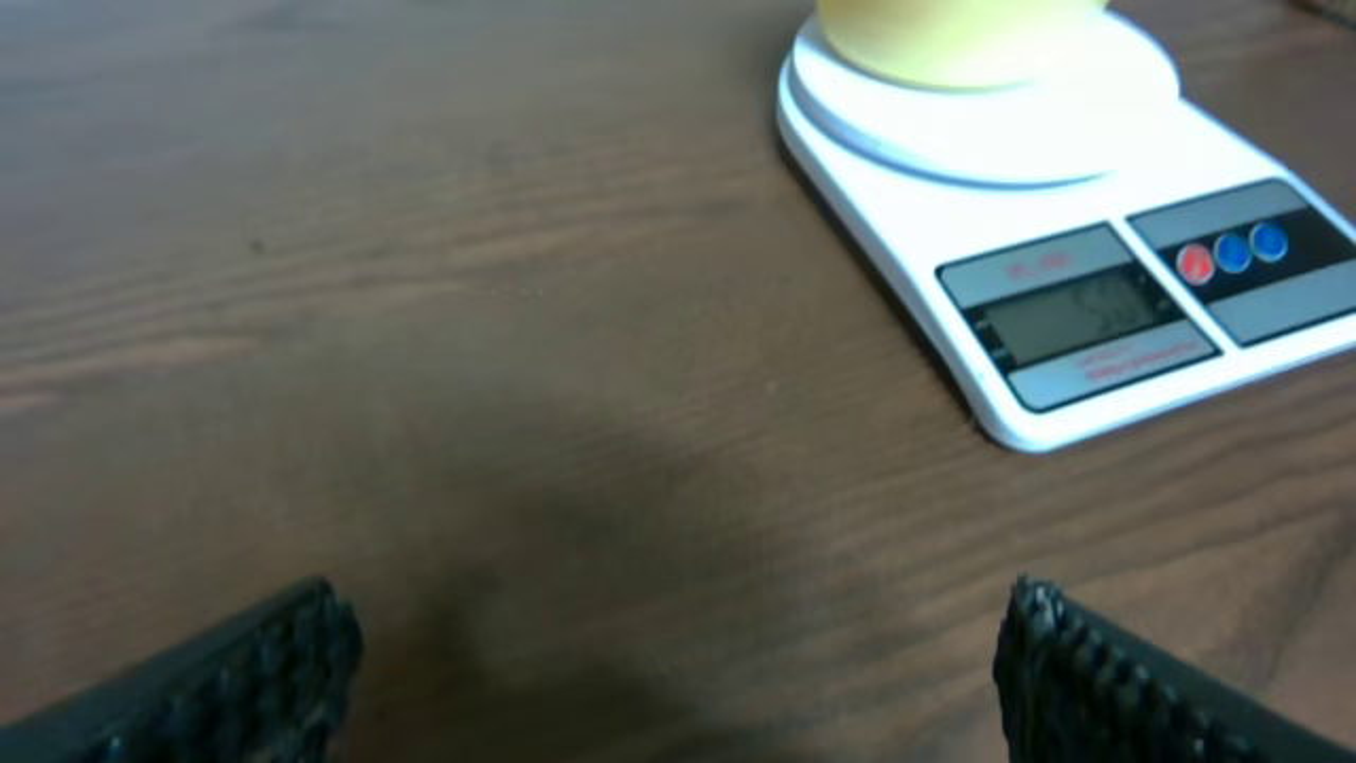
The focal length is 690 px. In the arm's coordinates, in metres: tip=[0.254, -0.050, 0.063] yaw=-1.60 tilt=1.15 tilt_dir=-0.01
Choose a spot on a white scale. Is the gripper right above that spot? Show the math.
White scale: at (1113, 257)
Spot straight below the gripper: (686, 747)
Offset right in the picture ≈ 0.136 m
Offset up in the picture ≈ 0.137 m
Picture right, in the arm's axes = (cos(yaw), sin(yaw)) = (cos(-1.60), sin(-1.60)) = (-0.029, -1.000)
Picture up, in the arm's axes = (-sin(yaw), cos(yaw)) = (1.000, -0.029)
Move = offset right * picture right + offset up * picture up = 0.136 * (-0.029, -1.000) + 0.137 * (1.000, -0.029) = (0.133, -0.140) m
Target = tip + move = (0.254, -0.050) + (0.133, -0.140) = (0.387, -0.190) m
Distance to move = sqrt(0.133^2 + (-0.140)^2) = 0.193 m
Lined up (within 0.02 m)? 0.193 >= 0.02, so no
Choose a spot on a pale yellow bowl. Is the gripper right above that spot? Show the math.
Pale yellow bowl: at (935, 43)
Spot straight below the gripper: (686, 747)
Offset right in the picture ≈ 0.083 m
Offset up in the picture ≈ 0.198 m
Picture right, in the arm's axes = (cos(yaw), sin(yaw)) = (cos(-1.60), sin(-1.60)) = (-0.029, -1.000)
Picture up, in the arm's axes = (-sin(yaw), cos(yaw)) = (1.000, -0.029)
Move = offset right * picture right + offset up * picture up = 0.083 * (-0.029, -1.000) + 0.198 * (1.000, -0.029) = (0.196, -0.089) m
Target = tip + move = (0.254, -0.050) + (0.196, -0.089) = (0.450, -0.139) m
Distance to move = sqrt(0.196^2 + (-0.089)^2) = 0.215 m
Lined up (within 0.02 m)? 0.215 >= 0.02, so no
